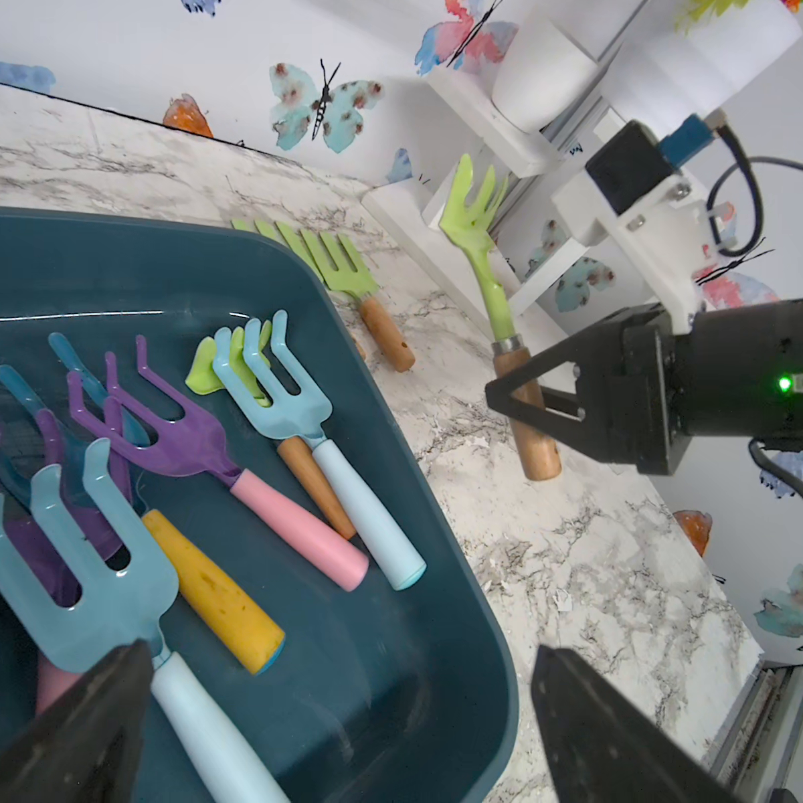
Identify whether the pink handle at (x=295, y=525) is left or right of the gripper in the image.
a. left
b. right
a.
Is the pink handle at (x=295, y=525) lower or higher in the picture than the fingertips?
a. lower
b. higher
b.
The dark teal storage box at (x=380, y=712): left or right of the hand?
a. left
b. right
b.
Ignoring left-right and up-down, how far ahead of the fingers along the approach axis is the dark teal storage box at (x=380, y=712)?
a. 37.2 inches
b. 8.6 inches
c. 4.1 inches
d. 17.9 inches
c.
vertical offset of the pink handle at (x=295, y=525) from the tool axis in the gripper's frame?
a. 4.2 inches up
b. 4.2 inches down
b.
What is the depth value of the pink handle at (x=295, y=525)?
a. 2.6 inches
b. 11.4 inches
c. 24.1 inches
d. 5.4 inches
b.
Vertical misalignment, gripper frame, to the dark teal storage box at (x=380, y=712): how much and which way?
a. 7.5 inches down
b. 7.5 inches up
a.
